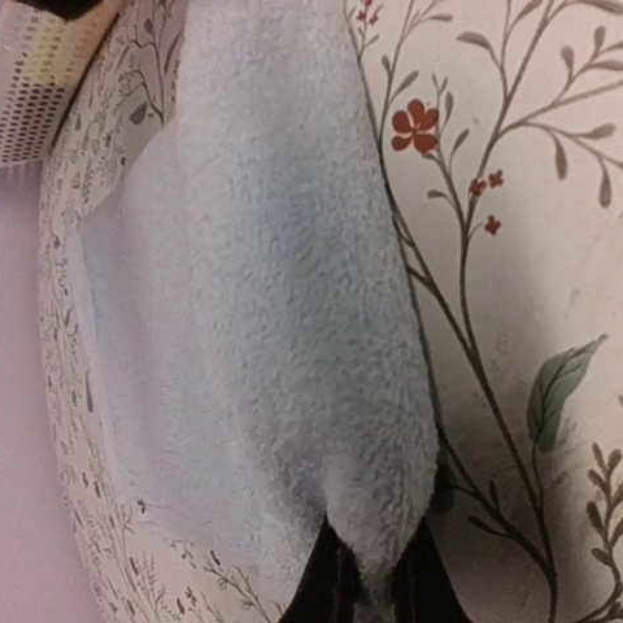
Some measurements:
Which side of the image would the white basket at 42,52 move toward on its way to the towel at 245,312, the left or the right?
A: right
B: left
A: right
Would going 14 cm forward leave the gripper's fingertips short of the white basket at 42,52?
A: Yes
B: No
A: Yes
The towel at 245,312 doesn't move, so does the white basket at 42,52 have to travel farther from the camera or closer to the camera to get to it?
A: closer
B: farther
A: closer
